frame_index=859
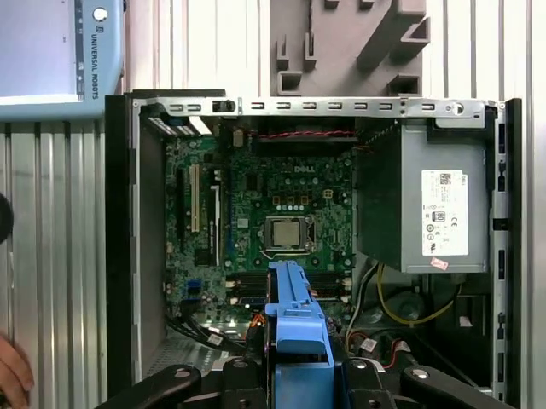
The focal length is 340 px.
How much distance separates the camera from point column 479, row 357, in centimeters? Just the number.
32.0
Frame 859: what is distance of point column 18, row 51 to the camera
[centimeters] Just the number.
42.1
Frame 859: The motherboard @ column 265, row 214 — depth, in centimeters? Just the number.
44.1
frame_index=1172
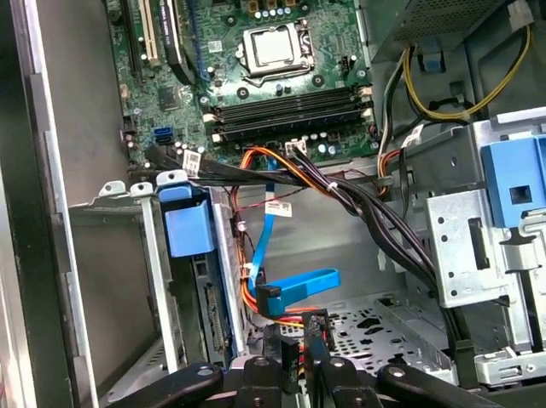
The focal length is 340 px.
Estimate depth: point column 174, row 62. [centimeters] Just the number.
26.5
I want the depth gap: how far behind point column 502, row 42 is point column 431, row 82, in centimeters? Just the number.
4.8
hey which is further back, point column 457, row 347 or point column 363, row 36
point column 363, row 36
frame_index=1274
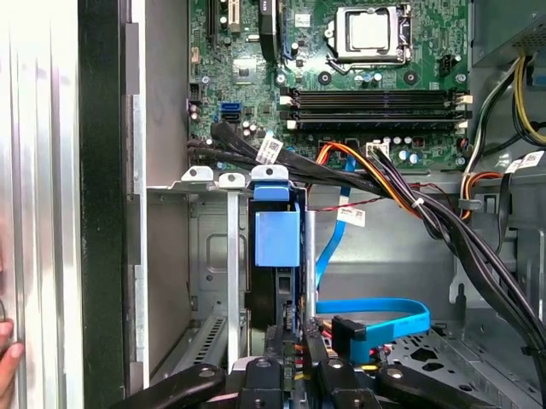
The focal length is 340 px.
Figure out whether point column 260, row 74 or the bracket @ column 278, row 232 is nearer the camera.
bracket @ column 278, row 232
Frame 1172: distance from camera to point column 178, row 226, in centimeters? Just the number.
18.7
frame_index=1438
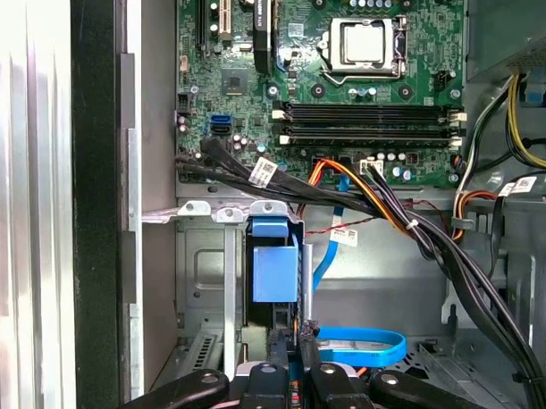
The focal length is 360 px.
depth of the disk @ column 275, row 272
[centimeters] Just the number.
16.5
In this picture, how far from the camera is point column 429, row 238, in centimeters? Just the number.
24.9
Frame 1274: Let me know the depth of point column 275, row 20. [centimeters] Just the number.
23.3
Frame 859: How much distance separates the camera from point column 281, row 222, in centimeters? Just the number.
43.7
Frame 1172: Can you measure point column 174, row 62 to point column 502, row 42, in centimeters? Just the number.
28.3
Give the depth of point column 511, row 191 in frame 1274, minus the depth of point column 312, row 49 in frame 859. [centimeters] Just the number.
-19.2
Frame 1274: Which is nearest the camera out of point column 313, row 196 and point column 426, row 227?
point column 426, row 227
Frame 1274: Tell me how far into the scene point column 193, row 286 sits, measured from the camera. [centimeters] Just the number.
31.5
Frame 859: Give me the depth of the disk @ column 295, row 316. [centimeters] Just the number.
14.1
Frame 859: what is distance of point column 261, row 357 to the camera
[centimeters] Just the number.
11.9
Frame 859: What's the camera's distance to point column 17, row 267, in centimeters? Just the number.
45.3
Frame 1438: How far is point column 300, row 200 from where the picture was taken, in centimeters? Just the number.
24.5
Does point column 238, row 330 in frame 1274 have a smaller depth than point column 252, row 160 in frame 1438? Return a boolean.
True
